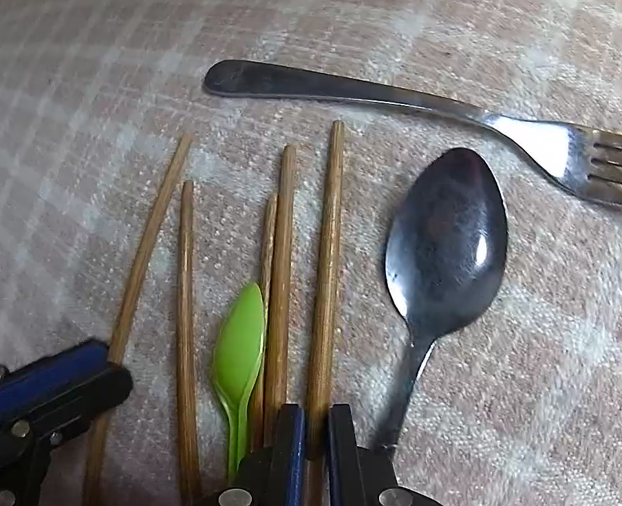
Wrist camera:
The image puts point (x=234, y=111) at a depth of one hundred fifty-three millimetres.
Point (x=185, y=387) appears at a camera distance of one hundred thirty-seven millimetres.
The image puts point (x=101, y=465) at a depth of one hundred fifty millimetres.
